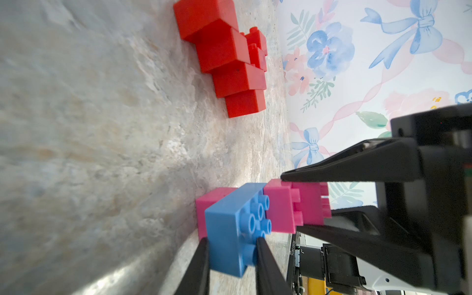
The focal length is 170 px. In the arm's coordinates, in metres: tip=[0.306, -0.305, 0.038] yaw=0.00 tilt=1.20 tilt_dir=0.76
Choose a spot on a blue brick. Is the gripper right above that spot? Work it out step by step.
Blue brick: at (229, 222)
Where the gripper would land: (232, 243)
Offset right in the image ≈ -0.016 m
Offset up in the image ≈ 0.014 m
Image right, in the arm's axes = (cos(yaw), sin(yaw)) = (cos(0.00), sin(0.00)) = (1.000, 0.000)
Image up, in the arm's axes = (-sin(yaw), cos(yaw)) = (0.000, 1.000)
Move = offset right × image right + offset up × image up = -0.016 × (1.000, 0.000) + 0.014 × (0.000, 1.000) = (-0.016, 0.014) m
New position = tip + move = (0.306, -0.305) + (-0.016, 0.014) = (0.290, -0.291) m
Length of the move = √((-0.016)² + 0.014²) = 0.021 m
Lined up (within 0.02 m)? 0.021 ≥ 0.02, so no
